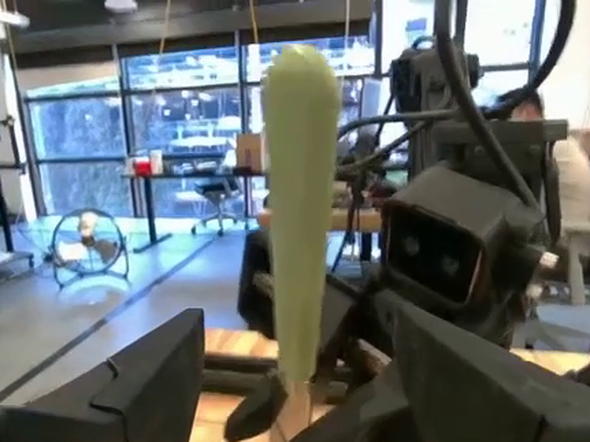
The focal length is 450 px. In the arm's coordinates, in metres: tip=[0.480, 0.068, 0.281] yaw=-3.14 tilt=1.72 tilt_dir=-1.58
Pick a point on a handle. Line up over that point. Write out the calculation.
Handle: at (299, 205)
Going straight down, the gripper lands at: (303, 327)
Gap right in the image ≈ -0.001 m
Gap up in the image ≈ -0.005 m, ignoring height (the point only appears above the landing spot because of the viewpoint)
Image right, in the arm's axes = (cos(yaw), sin(yaw)) = (cos(-3.14), sin(-3.14)) = (-1.000, -0.002)
Image up, in the arm's axes = (-sin(yaw), cos(yaw)) = (0.002, -1.000)
Move = gap right * image right + gap up * image up = -0.001 * (-1.000, -0.002) + (-0.005) * (0.002, -1.000) = (0.001, 0.005) m
New position = tip + move = (0.480, 0.068) + (0.001, 0.005) = (0.481, 0.073) m
Length of the move = sqrt(0.001^2 + 0.005^2) = 0.005 m
Lined up before the move (within 0.02 m)? 0.005 < 0.02, so yes
